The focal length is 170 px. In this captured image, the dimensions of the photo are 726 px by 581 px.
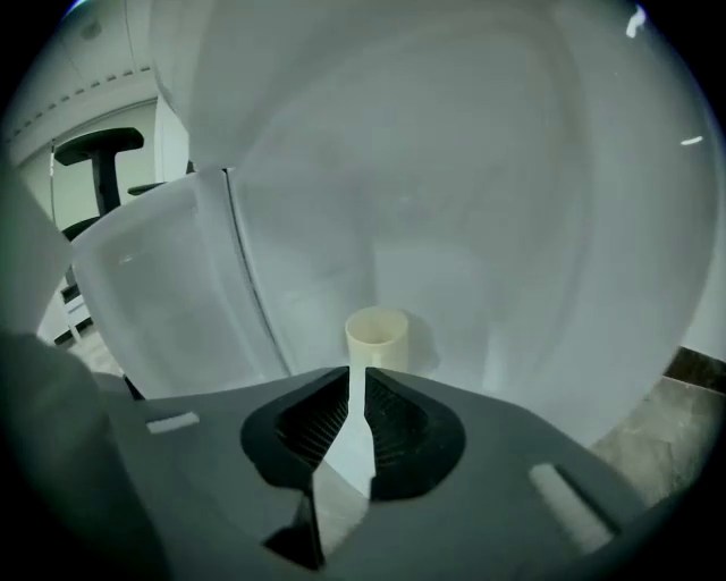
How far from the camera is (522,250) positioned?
0.449 ft

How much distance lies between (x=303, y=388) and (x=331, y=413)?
28 mm

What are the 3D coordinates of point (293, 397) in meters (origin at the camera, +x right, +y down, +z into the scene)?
(-0.030, 0.048, 0.063)

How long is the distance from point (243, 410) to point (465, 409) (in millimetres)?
87

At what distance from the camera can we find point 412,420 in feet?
0.196

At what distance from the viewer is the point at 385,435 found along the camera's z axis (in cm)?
7.7

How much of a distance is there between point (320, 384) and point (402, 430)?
0.152 ft

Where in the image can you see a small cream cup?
(374, 337)

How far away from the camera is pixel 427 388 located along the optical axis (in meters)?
0.072

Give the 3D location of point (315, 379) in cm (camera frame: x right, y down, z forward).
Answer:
(-2.6, 5.2, 8.7)

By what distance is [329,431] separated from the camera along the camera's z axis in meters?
0.078

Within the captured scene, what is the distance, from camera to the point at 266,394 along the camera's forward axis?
0.062 metres

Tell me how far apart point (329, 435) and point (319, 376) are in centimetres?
3.5

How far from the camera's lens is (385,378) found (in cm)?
8.7

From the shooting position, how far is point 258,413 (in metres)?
0.049
